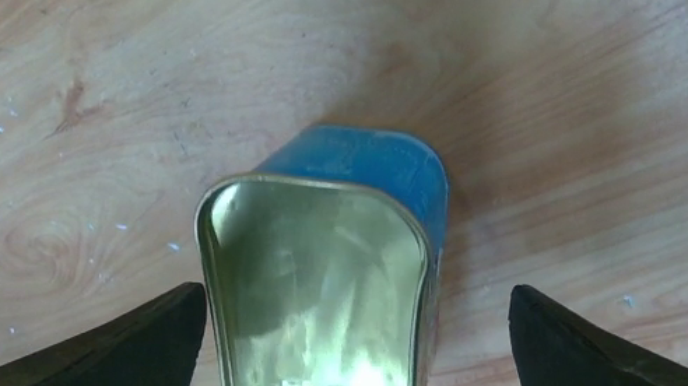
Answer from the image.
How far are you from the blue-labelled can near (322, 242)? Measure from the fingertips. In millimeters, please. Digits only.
33
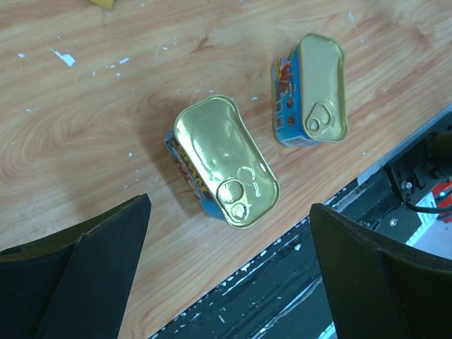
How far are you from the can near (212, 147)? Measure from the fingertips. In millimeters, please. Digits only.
68
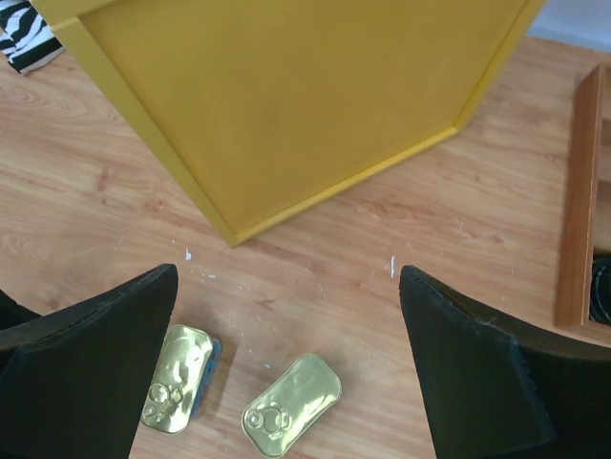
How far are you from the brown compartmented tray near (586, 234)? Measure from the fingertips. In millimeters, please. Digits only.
409
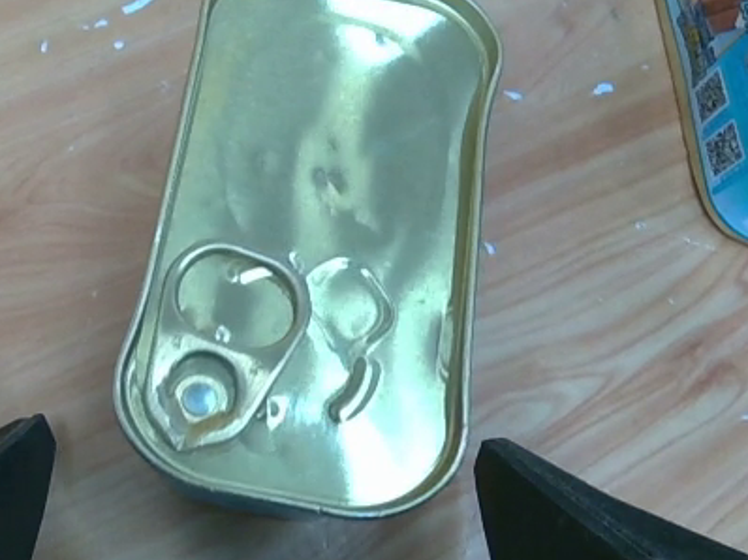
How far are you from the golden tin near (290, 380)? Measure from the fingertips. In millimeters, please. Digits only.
38
